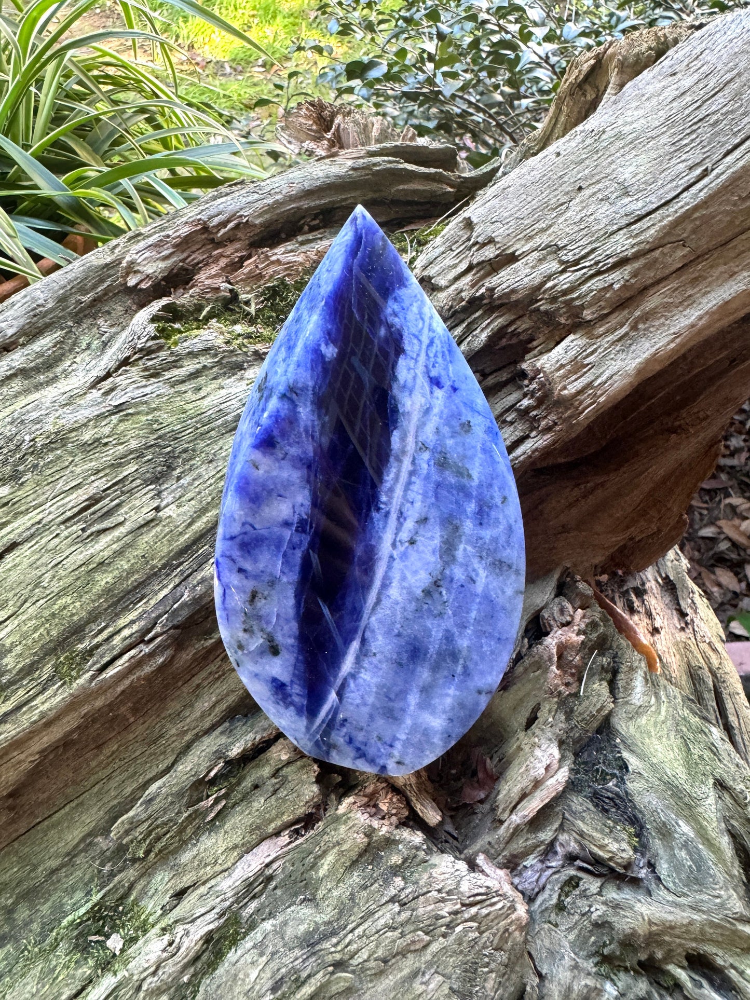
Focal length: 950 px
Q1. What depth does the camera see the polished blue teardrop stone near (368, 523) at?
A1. 19.0 centimeters, roughly.

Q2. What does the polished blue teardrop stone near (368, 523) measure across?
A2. Looks like 6.0 centimeters.

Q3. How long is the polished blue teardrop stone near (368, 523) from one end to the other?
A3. Roughly 11.3 centimeters.

